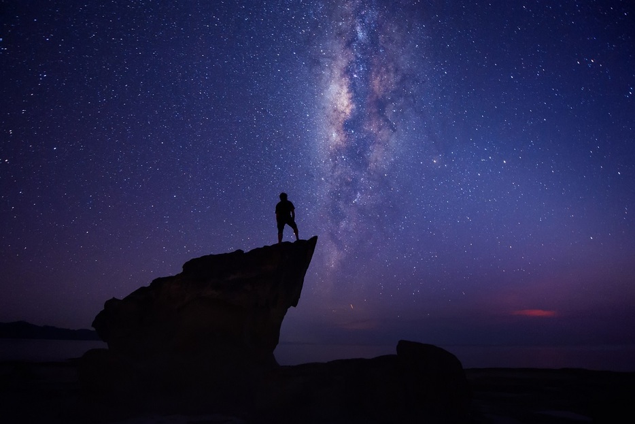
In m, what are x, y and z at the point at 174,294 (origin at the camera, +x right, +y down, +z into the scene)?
(-6.81, 3.91, 18.11)

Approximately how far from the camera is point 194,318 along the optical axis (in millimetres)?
17641

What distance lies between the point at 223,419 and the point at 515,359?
3105 inches

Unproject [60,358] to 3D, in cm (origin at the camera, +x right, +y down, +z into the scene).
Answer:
(-3650, 2079, 5416)

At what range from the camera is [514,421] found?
14.6 metres

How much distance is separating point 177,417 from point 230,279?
5972 millimetres

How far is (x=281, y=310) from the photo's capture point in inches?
754

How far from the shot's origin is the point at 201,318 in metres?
17.7

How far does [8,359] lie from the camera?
152ft

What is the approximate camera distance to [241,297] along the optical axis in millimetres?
17578

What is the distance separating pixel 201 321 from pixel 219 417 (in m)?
4.62

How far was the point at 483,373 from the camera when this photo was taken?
29828 millimetres

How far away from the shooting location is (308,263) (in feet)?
66.1

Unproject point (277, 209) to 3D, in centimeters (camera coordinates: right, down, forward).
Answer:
(-200, -10, 1911)

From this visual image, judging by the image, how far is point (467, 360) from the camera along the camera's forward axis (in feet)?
234
